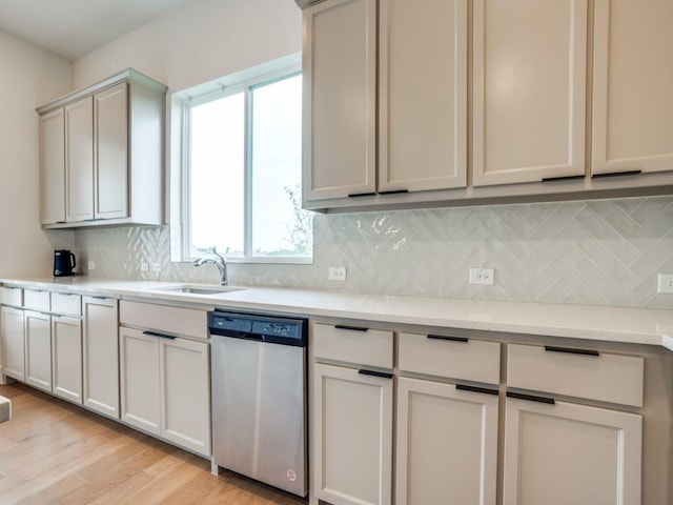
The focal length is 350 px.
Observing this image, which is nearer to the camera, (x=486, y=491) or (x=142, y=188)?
(x=486, y=491)

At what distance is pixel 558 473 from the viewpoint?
3.88 ft

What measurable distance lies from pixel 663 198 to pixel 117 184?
348 centimetres

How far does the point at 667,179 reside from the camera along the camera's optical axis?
1270 mm

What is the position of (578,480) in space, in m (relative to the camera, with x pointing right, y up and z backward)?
(0.81, -0.76, -1.16)

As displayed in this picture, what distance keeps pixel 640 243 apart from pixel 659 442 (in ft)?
2.76

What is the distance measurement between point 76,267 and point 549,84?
4393 mm

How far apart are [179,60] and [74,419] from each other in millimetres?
2913

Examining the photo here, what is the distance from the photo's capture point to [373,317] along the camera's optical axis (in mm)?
1437

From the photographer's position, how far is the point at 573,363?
115 cm

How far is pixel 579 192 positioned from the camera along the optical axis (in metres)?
1.42

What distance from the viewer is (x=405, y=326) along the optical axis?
141 cm

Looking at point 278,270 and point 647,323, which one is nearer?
point 647,323

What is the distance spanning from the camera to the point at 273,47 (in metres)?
2.43

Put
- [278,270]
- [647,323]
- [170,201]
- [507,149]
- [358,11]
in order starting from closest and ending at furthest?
[647,323]
[507,149]
[358,11]
[278,270]
[170,201]

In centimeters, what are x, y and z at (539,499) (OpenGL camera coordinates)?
(71, -86, -121)

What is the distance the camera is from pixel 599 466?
113cm

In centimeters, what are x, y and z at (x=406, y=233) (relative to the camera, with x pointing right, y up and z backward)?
(41, 11, -202)

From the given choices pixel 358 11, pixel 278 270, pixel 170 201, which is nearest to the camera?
pixel 358 11

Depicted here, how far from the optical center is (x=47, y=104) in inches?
131

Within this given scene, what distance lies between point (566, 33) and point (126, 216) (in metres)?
3.00

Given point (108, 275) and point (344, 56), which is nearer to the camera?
point (344, 56)

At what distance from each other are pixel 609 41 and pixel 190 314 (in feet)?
7.42
